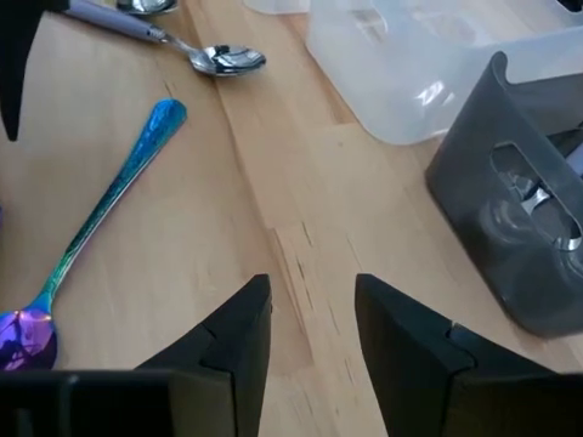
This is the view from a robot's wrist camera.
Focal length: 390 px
Q1. Considering only straight-line distance, is the silver spoon @ <204, 55> within 0.5m of the gripper's fingertips?
A1. Yep.

Q2. To place the tray @ <503, 145> at the silver spoon @ <204, 55>, which direction across the image would it travel, left or right?
A2. Left.

Q3. Direction in the image for moving the silver spoon @ <204, 55> to the tray @ <503, 145>? Answer up or down.
A3. Down.

